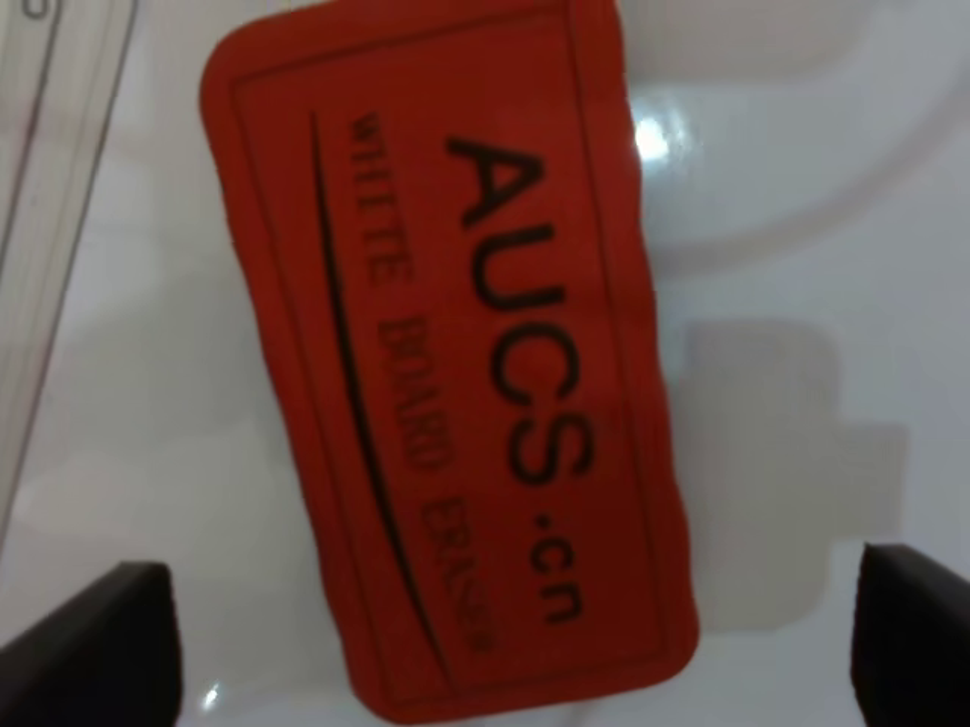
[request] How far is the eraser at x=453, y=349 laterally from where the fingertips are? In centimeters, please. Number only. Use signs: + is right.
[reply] -0.7
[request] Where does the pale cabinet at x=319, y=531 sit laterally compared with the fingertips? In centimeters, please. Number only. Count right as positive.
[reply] No pale cabinet in view.
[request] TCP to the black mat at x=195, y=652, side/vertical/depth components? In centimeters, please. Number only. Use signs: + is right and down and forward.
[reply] Not in this picture.
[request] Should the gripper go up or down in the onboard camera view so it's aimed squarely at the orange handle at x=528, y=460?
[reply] Orange handle not visible.
